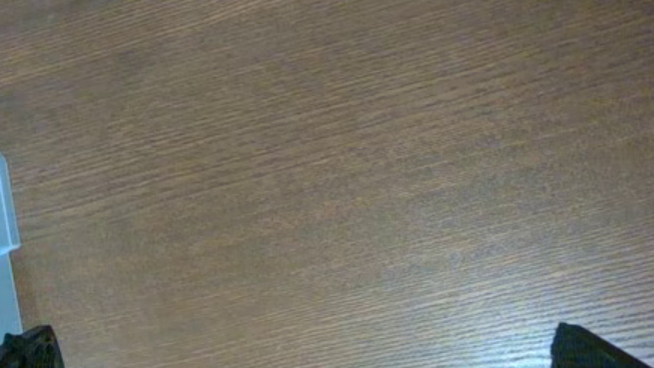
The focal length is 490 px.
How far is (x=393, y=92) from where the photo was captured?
31.1 cm

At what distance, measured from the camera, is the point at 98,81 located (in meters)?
0.312

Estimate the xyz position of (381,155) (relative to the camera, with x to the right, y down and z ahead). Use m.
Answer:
(0.034, -0.018, 0.310)

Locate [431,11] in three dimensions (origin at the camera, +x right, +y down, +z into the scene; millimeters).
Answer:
(66, -110, 311)

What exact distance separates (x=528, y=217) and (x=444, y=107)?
0.280 feet

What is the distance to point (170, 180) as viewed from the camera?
1.020 ft

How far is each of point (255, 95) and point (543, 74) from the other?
181 millimetres

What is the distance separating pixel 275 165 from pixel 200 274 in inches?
3.34

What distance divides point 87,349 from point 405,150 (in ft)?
0.798

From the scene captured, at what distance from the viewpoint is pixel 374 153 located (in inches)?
12.22

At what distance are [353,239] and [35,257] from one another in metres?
0.210

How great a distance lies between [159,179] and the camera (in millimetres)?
311

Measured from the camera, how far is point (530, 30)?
12.23 inches

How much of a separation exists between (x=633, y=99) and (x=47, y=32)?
1.248ft

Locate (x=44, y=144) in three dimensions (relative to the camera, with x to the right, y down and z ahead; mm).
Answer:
(-189, -26, 312)

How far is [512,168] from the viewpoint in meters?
0.310

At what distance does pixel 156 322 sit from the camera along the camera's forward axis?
31.0 cm

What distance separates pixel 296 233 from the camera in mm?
310
